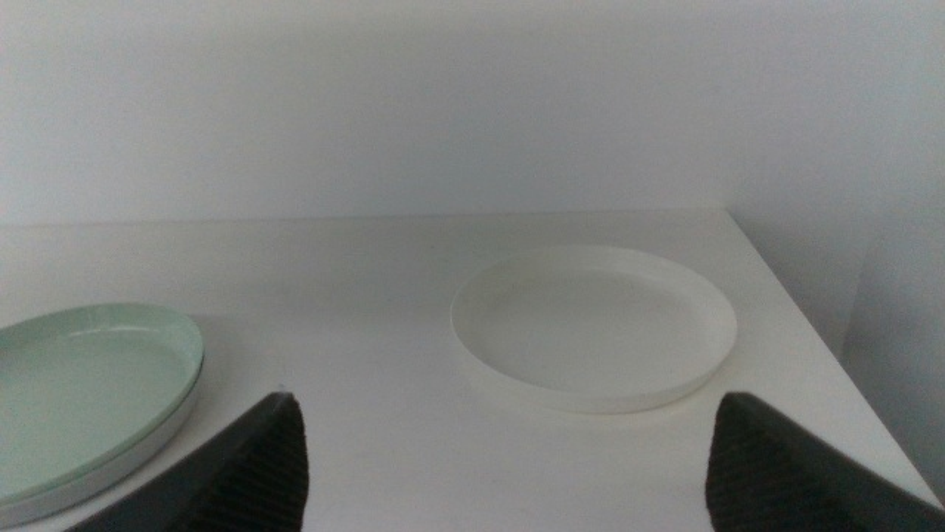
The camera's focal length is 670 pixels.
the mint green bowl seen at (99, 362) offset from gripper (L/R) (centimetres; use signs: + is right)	-26
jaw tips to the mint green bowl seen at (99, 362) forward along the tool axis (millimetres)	296
